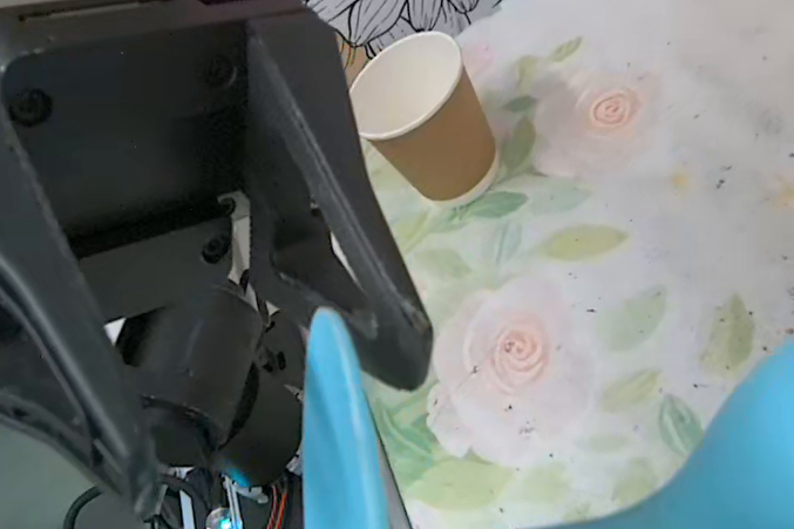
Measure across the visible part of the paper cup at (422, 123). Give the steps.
True size ≈ 11.0 cm
Edges: (392, 45), (453, 202)
Size in pixels = √((453 − 392)² + (202 − 45)²) = 168 px
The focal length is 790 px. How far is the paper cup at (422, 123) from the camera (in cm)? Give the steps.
Distance from the camera = focal length × true size ÷ size in pixels = 790 × 11.0 ÷ 168 = 51.7 cm
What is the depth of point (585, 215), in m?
0.501
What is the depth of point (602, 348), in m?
0.443
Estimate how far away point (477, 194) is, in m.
0.560
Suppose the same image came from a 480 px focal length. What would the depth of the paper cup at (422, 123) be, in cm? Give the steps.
Distance from the camera = focal length × true size ÷ size in pixels = 480 × 11.0 ÷ 168 = 31.4 cm
